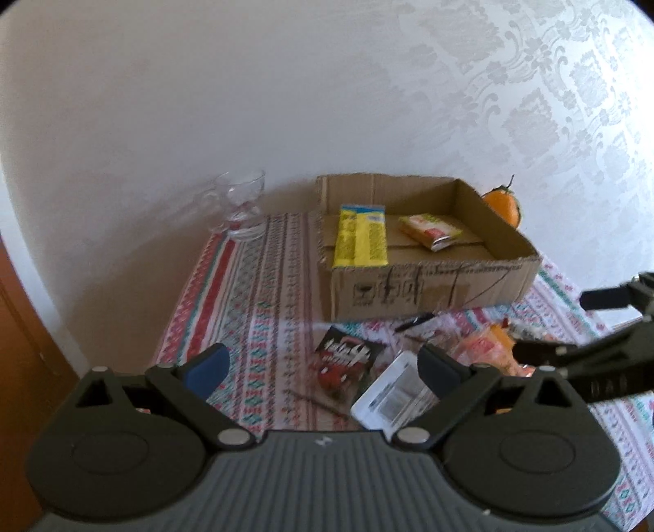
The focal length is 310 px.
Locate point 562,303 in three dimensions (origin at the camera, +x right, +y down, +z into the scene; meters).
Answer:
(0.328, 0.039, 0.325)

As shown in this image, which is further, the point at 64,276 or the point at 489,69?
the point at 64,276

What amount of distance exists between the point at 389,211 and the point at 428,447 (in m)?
0.48

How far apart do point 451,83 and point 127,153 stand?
573 millimetres

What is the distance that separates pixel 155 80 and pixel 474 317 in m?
0.58

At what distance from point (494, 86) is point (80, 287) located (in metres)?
0.98

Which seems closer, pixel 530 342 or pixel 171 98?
pixel 530 342

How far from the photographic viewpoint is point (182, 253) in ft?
1.80

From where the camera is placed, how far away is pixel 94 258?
1.750 ft

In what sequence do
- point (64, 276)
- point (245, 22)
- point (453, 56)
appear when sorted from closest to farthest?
point (245, 22) → point (453, 56) → point (64, 276)

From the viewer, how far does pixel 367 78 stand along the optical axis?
403 mm

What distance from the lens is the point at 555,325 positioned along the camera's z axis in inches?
11.55

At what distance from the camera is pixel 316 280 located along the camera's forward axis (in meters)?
0.38

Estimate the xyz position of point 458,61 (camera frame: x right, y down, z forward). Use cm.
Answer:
(22.5, -35.7, 38.3)

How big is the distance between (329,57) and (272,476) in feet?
1.64

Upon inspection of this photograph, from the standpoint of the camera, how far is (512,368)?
7.85 inches

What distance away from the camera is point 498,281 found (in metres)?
0.29

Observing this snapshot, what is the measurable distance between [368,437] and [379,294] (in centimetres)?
23.5

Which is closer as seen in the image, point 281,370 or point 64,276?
point 281,370

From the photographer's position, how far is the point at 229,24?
33.3cm

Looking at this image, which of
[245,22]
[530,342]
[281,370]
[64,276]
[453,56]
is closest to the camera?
[530,342]

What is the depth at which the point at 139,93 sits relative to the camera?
1.225ft

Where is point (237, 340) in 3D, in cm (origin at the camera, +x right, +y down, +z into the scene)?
(-8.8, 6.6, 29.4)
